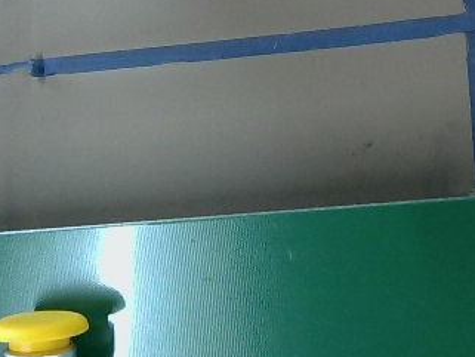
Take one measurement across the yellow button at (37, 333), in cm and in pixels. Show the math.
Actual size ≈ 1.9 cm
Edges: (37, 311), (37, 354)
Size in pixels = 354 - 311 = 43 px
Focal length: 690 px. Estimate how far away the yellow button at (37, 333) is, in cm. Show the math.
Depth = focal length × actual size / size in pixels = 690 × 1.9 / 43 = 30.5 cm
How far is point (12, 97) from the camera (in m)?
0.389
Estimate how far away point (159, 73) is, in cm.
37.2
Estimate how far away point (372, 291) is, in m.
0.272
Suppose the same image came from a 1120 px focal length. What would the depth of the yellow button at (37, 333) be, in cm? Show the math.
Depth = focal length × actual size / size in pixels = 1120 × 1.9 / 43 = 49.5 cm
